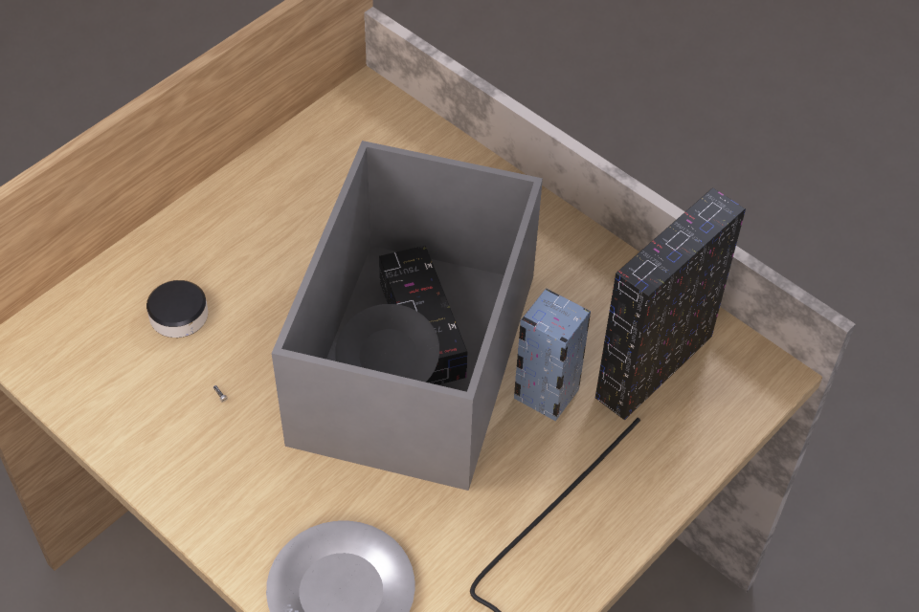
Operator: I'd like the distance from the camera to the spot at (21,337). (Unit: feet) Format: JSON
Robot: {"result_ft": 6.9}
Operator: How far does the camera sit from the can near (177,308)? (Unit: feet) Format: JSON
Robot: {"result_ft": 6.9}
Operator: Give the depth of the box near (550,354) relative to the camera. (Unit: feet) Format: JSON
Robot: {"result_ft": 6.3}
Operator: Compute the depth difference, the spot at (218,599) minus the spot at (466,339). (Unit: feet) Format: JSON
Robot: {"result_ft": 1.6}
Operator: How far does the spot at (608,463) lie from the point of view of this shot? (Unit: feet) Format: JSON
Robot: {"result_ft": 6.5}
